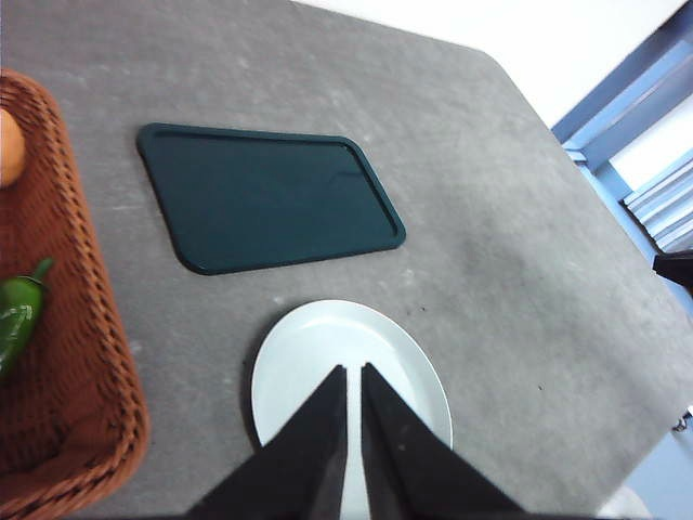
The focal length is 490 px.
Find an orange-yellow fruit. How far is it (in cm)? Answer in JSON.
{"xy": [13, 146], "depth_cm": 32.9}
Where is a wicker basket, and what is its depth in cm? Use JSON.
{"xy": [73, 412], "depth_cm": 28.8}
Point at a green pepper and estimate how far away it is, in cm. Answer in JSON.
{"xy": [20, 291], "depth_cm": 29.0}
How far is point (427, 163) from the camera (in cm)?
72.2
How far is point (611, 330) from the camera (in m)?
0.723
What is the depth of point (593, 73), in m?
1.481
